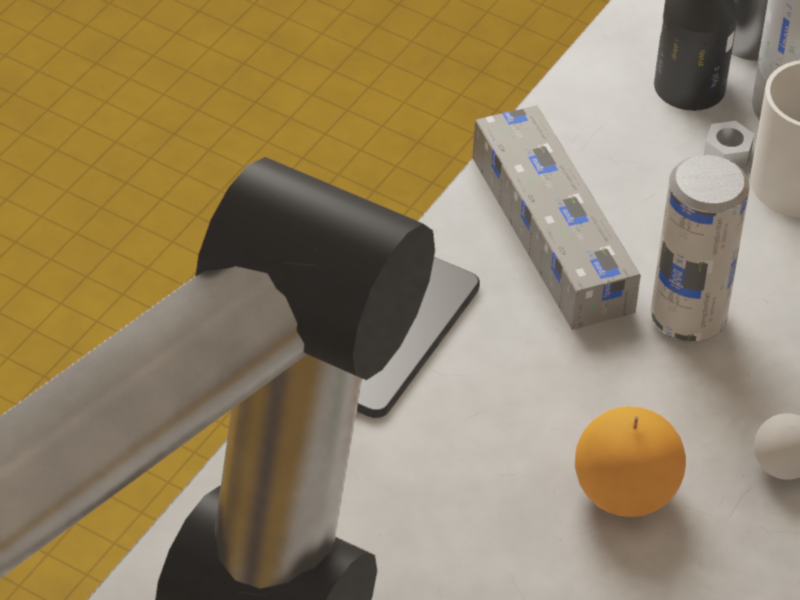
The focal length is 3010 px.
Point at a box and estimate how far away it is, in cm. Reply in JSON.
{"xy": [555, 217], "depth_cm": 208.7}
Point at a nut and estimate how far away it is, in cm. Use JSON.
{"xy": [730, 137], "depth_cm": 219.5}
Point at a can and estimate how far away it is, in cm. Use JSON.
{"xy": [699, 247], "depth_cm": 199.2}
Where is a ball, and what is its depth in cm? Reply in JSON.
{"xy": [779, 446], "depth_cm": 195.4}
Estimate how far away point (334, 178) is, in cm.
350.2
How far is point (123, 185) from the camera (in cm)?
348.0
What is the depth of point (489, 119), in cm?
215.2
